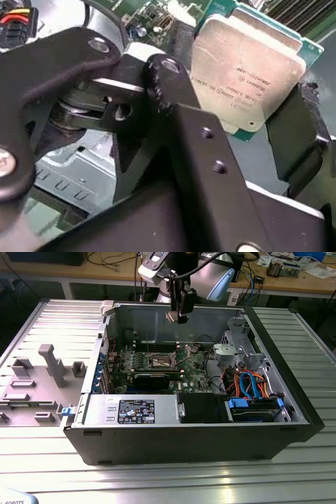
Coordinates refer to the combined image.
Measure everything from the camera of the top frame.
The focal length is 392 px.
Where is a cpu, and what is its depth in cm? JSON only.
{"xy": [248, 72], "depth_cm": 14.5}
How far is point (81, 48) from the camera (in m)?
0.102
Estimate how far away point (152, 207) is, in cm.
7.3
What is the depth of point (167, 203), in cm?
7.5
